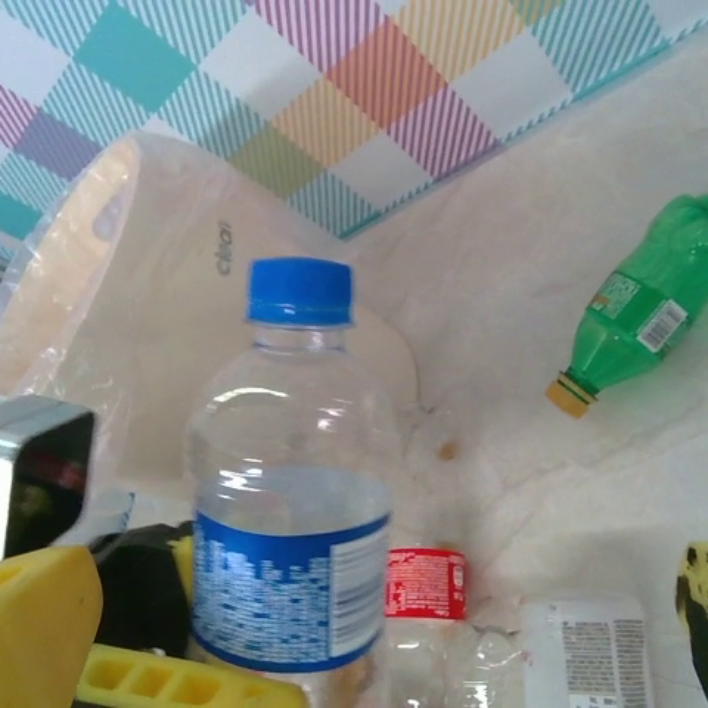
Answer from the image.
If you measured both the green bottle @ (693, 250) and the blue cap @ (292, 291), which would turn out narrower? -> blue cap
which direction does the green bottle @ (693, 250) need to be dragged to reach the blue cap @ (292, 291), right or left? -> left
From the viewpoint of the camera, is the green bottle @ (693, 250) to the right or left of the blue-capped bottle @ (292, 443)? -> right
